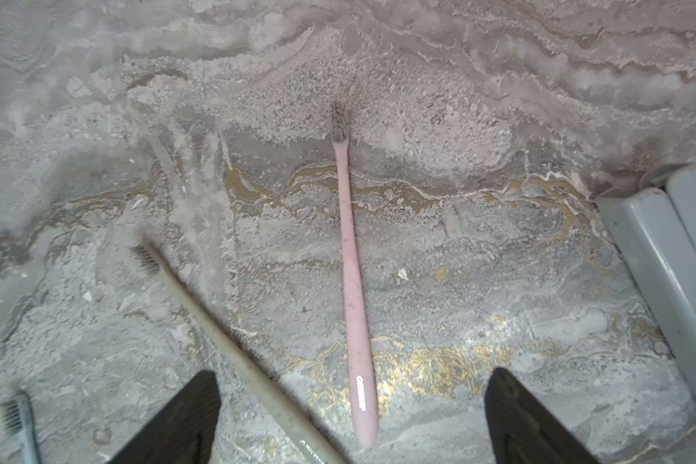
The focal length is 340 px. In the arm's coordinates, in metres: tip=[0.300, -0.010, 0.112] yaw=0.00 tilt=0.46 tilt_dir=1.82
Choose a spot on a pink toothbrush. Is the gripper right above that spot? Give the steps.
Pink toothbrush: pixel (356, 322)
Where the gripper would land: (378, 286)
Gap right in the image ~ -0.013 m
Gap up in the image ~ -0.019 m
Image right, in the arm's axes = (cos(yaw), sin(yaw)) = (cos(0.00), sin(0.00)) = (1.000, 0.000)
Image up, in the arm's axes = (-sin(yaw), cos(yaw)) = (0.000, 1.000)
Move = gap right * image right + gap up * image up = -0.013 * (1.000, 0.000) + (-0.019) * (0.000, 1.000) = (-0.013, -0.019) m
Target = tip + move = (0.300, -0.010) + (-0.013, -0.019) = (0.287, -0.029) m
Distance to move = sqrt((-0.013)**2 + (-0.019)**2) = 0.023 m
Lined up (within 0.02 m)? 0.023 >= 0.02, so no
